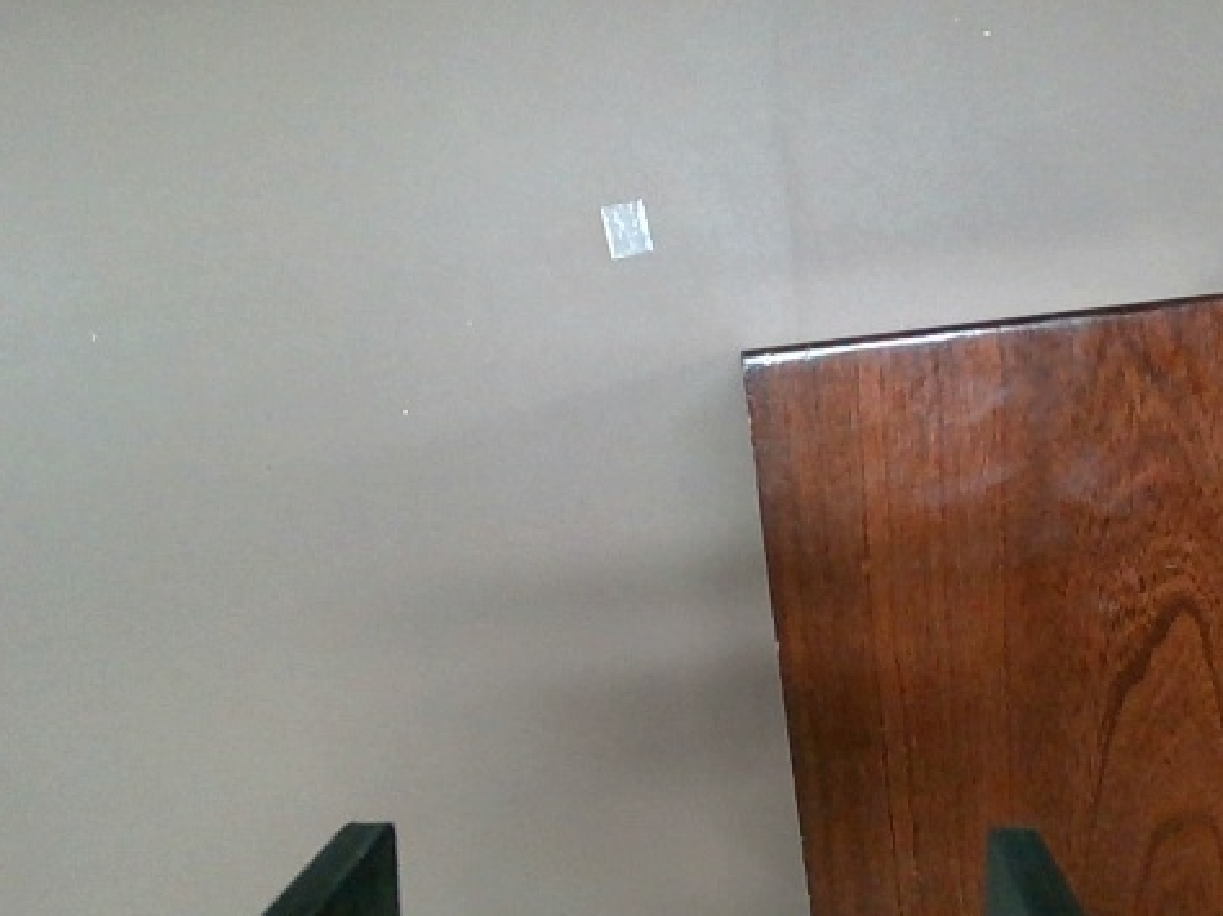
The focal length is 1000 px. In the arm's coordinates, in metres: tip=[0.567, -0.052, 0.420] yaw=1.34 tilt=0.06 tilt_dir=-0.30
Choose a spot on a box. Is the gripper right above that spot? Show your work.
Box: at (1110, 669)
Where the gripper would land: (742, 471)
Error right in the image ≈ 0.145 m
Error up in the image ≈ -0.048 m
Image right, in the arm's axes = (cos(yaw), sin(yaw)) = (cos(1.34), sin(1.34)) = (0.229, 0.973)
Image up, in the arm's axes = (-sin(yaw), cos(yaw)) = (-0.973, 0.229)
Move = error right · image right + error up · image up = 0.145 · (0.229, 0.973) + (-0.048) · (-0.973, 0.229) = (0.080, 0.130) m
New position = tip + move = (0.567, -0.052) + (0.080, 0.130) = (0.647, 0.078) m
Length of the move = √(0.080² + 0.130²) = 0.153 m
Lined up (within 0.02 m)? 0.153 ≥ 0.02, so no
